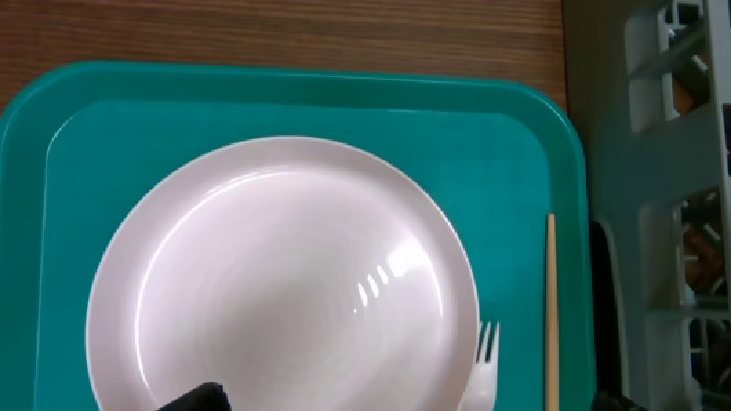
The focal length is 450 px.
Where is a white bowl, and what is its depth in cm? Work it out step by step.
Position in the image: (282, 290)
Edges: (87, 315), (477, 315)
Apparent size = 477 - 87 = 390 px
True size ≈ 18.6 cm
Distance from the camera = focal length · true size / apparent size = 450 · 18.6 / 390 = 21.5 cm
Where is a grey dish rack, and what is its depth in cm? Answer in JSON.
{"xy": [711, 77], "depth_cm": 17.6}
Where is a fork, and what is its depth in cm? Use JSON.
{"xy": [479, 400], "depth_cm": 24.0}
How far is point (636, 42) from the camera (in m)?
0.220
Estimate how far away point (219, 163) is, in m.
0.220
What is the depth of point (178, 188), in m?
0.218
